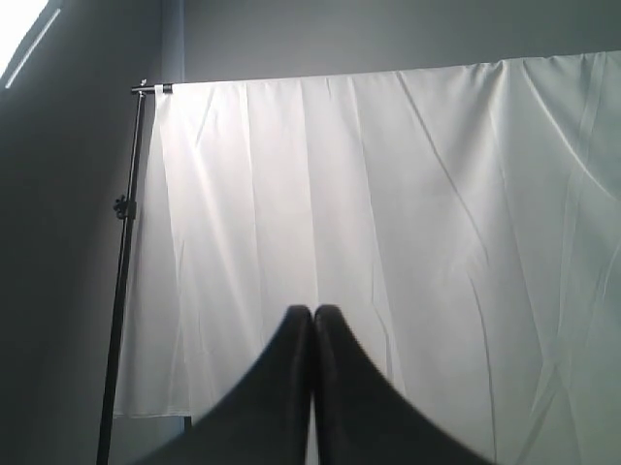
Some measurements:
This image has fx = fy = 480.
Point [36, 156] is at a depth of 881mm.
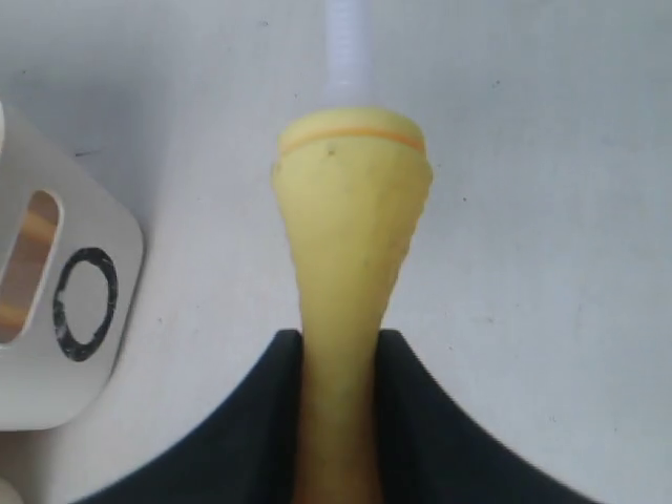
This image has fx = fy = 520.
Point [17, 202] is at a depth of 256mm.
